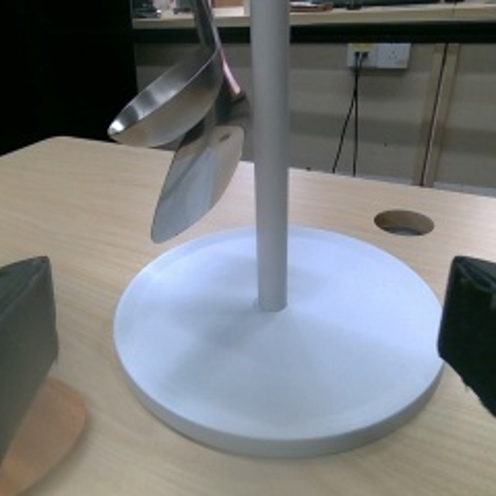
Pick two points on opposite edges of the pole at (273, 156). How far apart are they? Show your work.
Physical span ~ 1.8 cm
Endpoints: (253, 156), (288, 156)
Apparent span = 288 - 253 = 35 px
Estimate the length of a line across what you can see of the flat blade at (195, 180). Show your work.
Physical span ~ 7.8 cm
Endpoints: (166, 239), (222, 127)
Apparent span = sqrt((222 - 166)**2 + (239 - 127)**2) = 125 px
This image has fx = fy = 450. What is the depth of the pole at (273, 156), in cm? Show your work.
Depth = focal length * physical span / apparent span = 450 * 1.8 / 35 = 23.1 cm
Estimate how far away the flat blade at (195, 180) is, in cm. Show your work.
Depth = focal length * physical span / apparent span = 450 * 7.8 / 125 = 28.1 cm
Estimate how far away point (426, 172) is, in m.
1.392
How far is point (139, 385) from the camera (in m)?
0.241
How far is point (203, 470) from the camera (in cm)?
20.8
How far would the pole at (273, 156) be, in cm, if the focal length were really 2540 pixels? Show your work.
Depth = focal length * physical span / apparent span = 2540 * 1.8 / 35 = 130.6 cm
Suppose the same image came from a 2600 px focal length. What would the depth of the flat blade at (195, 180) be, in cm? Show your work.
Depth = focal length * physical span / apparent span = 2600 * 7.8 / 125 = 162.2 cm
